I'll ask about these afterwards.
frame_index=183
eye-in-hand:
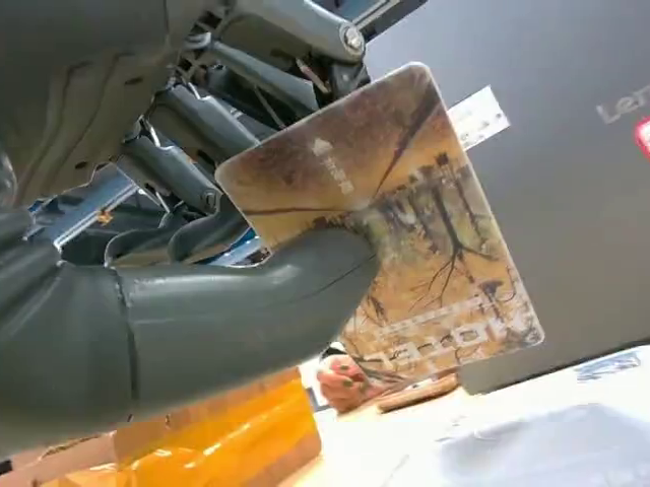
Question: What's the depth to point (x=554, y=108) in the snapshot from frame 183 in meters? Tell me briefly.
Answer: Around 0.244 metres.

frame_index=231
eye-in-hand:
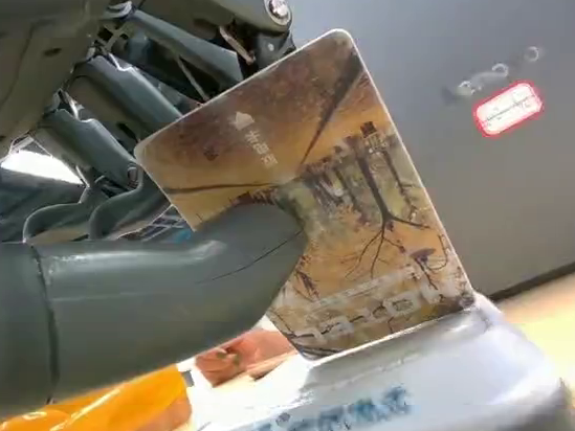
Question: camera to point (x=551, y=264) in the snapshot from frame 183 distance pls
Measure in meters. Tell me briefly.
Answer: Depth: 0.252 metres.

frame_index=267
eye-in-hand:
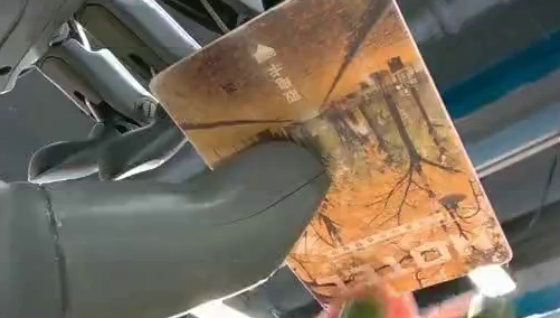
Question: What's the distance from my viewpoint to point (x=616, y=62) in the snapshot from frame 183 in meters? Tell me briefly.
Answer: It's roughly 0.229 metres from the lens.

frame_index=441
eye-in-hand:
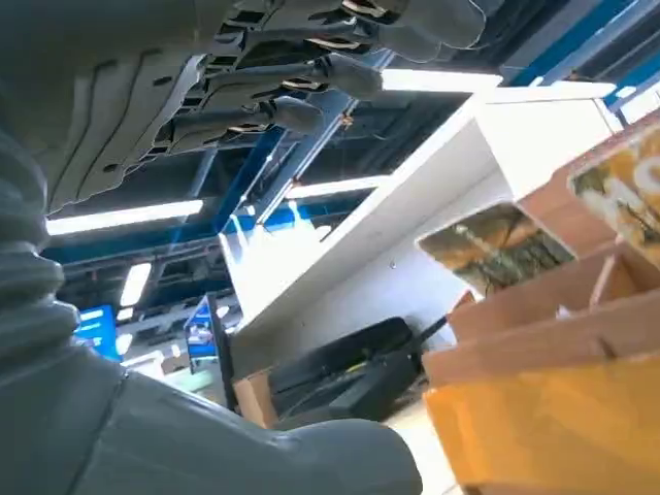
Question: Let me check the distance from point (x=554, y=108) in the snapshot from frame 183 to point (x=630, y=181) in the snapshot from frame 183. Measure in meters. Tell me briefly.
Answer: Estimated: 0.058 metres.

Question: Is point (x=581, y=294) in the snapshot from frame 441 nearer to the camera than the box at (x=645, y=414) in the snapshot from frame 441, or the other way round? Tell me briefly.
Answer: Looks like the box at (x=645, y=414) in the snapshot from frame 441.

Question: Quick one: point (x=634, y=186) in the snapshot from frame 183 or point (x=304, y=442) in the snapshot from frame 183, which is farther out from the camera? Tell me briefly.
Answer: Point (x=304, y=442) in the snapshot from frame 183 is deeper.

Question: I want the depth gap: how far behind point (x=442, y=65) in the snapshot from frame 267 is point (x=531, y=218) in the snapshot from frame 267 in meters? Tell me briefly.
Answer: About 0.516 metres.

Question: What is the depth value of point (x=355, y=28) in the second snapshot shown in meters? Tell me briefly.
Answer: I'd estimate 0.293 metres.

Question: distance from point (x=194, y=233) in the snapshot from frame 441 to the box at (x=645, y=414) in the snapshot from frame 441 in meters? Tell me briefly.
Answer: About 4.636 metres.

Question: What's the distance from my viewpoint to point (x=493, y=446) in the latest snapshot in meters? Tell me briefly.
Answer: Estimated at 0.169 metres.

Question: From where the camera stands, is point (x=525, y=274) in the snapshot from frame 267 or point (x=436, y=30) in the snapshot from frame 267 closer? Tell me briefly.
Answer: Point (x=436, y=30) in the snapshot from frame 267 is nearer.

